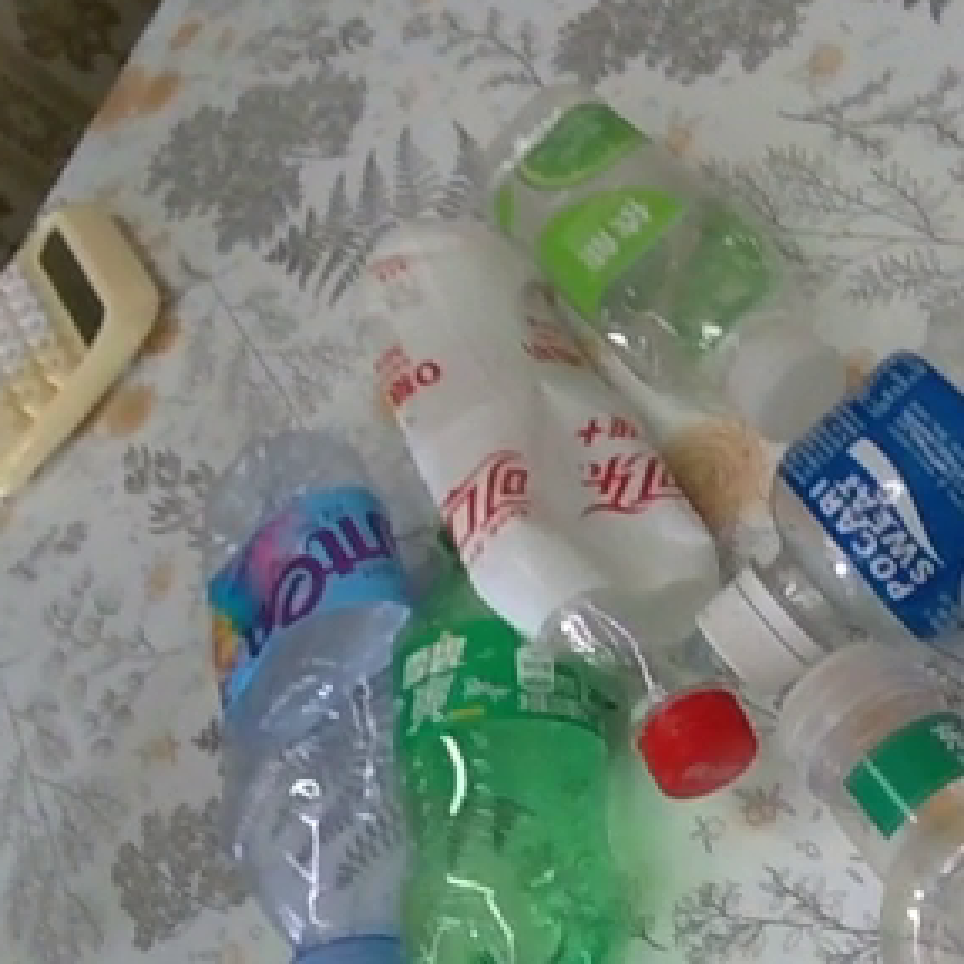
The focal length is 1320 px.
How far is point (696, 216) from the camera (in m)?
0.40
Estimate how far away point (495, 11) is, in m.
0.59
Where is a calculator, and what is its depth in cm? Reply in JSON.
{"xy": [58, 327], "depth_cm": 63.3}
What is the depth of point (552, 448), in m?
0.39
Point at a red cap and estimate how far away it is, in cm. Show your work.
Position in the image: (693, 733)
Opposite edges: (649, 766), (746, 718)
Span in pixels = sqrt((746 - 649)^2 + (766 - 718)^2) = 108 px
Actual span: about 2.8 cm
Depth = focal length * actual span / span in pixels = 1320 * 2.8 / 108 = 34.2 cm
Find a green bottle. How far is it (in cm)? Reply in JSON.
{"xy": [515, 908], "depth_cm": 33.5}
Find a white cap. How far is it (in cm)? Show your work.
Position in the image: (747, 623)
Opposite edges: (720, 591), (795, 677)
Span in pixels = sqrt((795 - 720)^2 + (677 - 591)^2) = 114 px
Actual span: about 2.9 cm
Depth = focal length * actual span / span in pixels = 1320 * 2.9 / 114 = 33.6 cm
